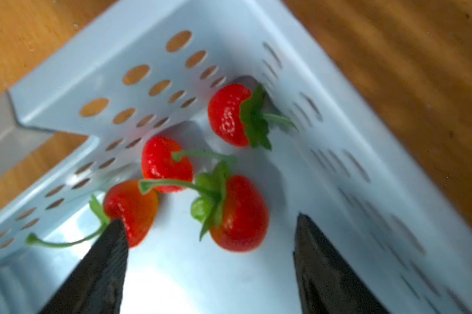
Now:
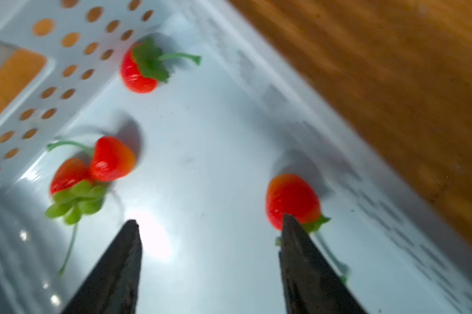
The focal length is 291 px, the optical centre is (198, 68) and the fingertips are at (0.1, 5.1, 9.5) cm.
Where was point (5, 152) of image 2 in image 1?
[22, 225]
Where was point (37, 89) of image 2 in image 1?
[72, 168]
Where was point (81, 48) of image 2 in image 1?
[134, 122]
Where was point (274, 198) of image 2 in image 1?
out of view
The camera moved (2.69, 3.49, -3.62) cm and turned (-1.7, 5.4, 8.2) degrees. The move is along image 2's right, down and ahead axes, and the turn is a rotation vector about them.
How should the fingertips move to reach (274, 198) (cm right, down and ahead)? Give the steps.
In image 1: out of view, so can't triangulate
Depth ≈ 14.3 cm
Right of the camera ≈ 3.7 cm
Down from the camera ≈ 5.9 cm
Offset = (right, down, depth) - fingertips = (3.7, 5.9, 14.3) - (0.1, 5.1, 9.5) = (3.6, 0.8, 4.8) cm
Would closing now pinch that exact spot? no
